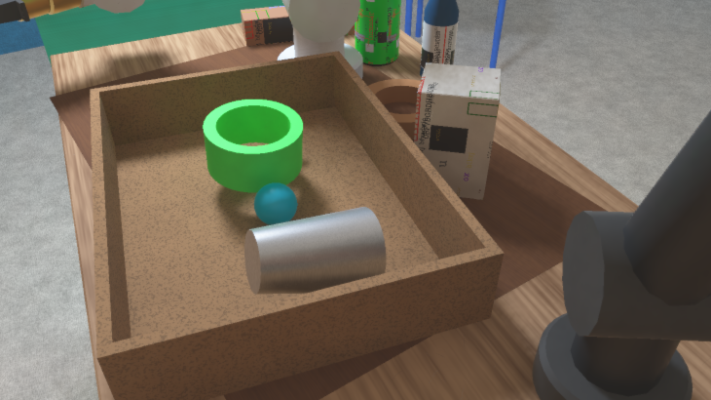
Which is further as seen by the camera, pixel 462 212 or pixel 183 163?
pixel 183 163

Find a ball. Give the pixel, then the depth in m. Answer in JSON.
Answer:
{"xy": [275, 204], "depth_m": 0.576}

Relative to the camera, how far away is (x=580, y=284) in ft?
1.265

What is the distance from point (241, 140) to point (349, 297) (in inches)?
11.61

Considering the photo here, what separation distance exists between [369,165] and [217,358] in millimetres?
326

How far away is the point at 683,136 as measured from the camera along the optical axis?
228.5cm

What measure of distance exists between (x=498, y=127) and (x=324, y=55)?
0.235 meters

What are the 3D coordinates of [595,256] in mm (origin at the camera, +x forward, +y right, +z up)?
(362, 143, -34)

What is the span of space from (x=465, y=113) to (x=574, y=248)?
0.220m

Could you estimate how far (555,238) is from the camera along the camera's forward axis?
593mm

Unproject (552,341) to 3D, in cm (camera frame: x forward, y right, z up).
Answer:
(44.8, 14.6, -10.5)

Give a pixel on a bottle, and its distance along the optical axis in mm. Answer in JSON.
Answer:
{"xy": [440, 23], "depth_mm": 811}

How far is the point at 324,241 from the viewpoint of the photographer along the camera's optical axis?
46.4 cm

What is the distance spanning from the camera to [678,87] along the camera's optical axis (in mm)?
2597

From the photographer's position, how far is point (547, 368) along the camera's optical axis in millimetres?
431

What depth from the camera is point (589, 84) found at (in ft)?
8.600

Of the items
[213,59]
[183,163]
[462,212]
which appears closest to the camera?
[462,212]

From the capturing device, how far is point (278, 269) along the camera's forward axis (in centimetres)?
45.1

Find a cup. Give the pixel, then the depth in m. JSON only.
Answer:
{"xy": [315, 253], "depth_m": 0.460}

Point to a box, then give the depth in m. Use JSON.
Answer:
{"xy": [458, 123], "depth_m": 0.593}
